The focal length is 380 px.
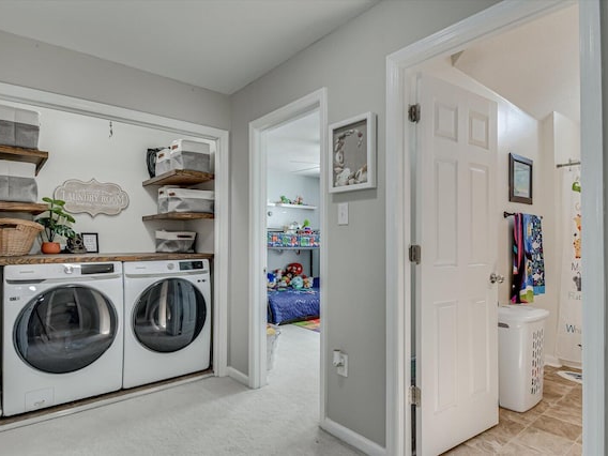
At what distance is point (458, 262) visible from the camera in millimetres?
2080

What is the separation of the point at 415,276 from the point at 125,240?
9.69 feet

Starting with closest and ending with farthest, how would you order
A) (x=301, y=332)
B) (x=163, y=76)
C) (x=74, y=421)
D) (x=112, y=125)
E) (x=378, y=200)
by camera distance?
(x=378, y=200)
(x=74, y=421)
(x=163, y=76)
(x=112, y=125)
(x=301, y=332)

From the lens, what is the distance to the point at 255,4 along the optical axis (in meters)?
2.06

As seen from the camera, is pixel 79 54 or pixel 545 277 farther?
pixel 545 277

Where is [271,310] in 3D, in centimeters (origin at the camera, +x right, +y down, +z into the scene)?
(-44, 113, 515)

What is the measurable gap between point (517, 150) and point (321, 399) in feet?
8.56

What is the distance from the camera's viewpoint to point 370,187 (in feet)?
6.65

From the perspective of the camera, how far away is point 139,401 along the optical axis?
2.77 m

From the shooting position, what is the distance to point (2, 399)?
246 cm

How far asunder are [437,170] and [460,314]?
2.67 feet

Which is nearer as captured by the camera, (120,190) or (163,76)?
(163,76)

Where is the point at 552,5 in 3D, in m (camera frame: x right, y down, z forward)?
(0.92, -0.82, 1.37)

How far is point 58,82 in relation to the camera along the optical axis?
257 centimetres

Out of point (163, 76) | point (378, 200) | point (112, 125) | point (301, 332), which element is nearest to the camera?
point (378, 200)

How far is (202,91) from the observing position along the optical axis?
10.6ft

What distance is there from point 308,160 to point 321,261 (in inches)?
150

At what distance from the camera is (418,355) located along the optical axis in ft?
6.31

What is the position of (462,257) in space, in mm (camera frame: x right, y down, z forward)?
(896, 166, 2102)

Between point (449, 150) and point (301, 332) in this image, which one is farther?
point (301, 332)

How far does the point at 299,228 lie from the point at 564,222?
4173 mm

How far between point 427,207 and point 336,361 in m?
1.04

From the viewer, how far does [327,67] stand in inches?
92.3
